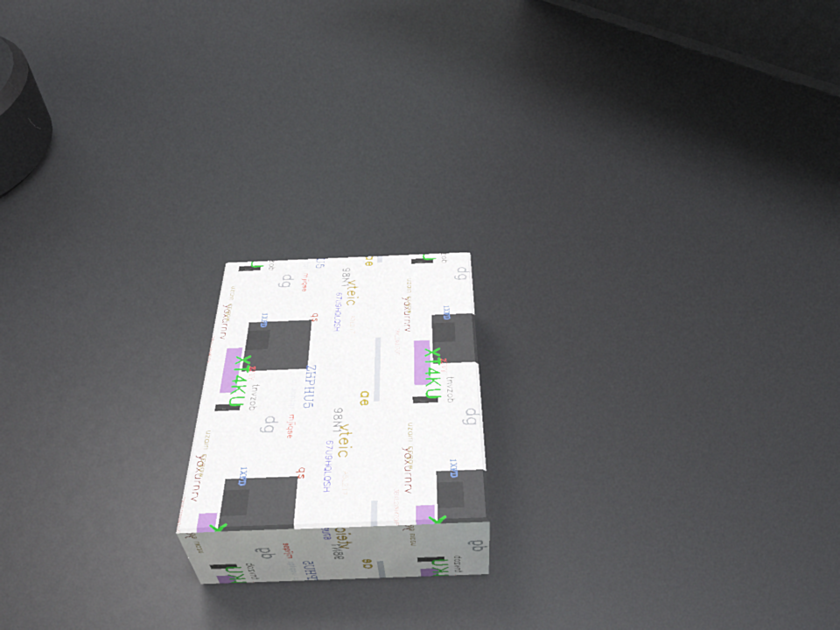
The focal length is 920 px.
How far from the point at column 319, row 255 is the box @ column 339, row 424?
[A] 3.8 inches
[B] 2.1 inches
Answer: [A]
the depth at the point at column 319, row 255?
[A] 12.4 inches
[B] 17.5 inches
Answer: [A]
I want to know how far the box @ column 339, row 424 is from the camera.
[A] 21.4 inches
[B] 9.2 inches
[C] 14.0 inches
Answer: [B]
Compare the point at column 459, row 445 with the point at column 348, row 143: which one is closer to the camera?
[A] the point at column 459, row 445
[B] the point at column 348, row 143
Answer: [A]
